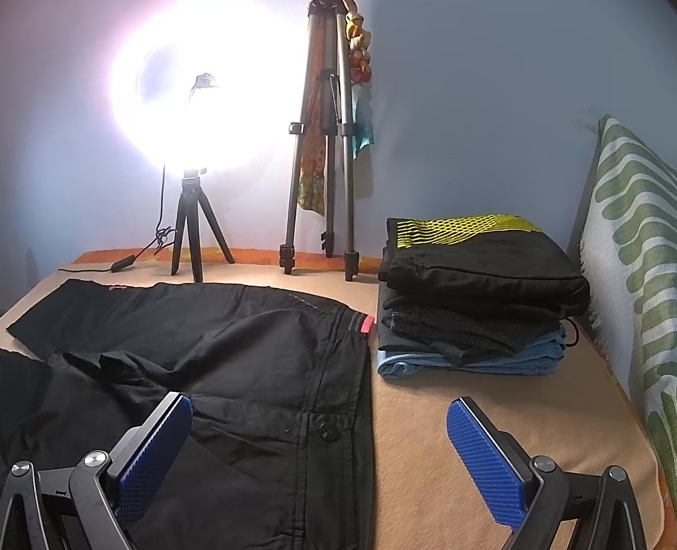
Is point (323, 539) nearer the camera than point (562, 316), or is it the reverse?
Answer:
Point (323, 539).
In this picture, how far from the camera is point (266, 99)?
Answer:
48.4 cm.
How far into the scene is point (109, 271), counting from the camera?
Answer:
53.2 cm.
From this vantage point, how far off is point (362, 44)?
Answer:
38.1 cm.
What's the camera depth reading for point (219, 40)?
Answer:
42.4 cm.
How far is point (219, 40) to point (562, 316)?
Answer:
66.8 cm.
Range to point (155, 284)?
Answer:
45.6 cm.
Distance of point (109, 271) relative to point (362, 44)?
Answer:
64.6 cm.
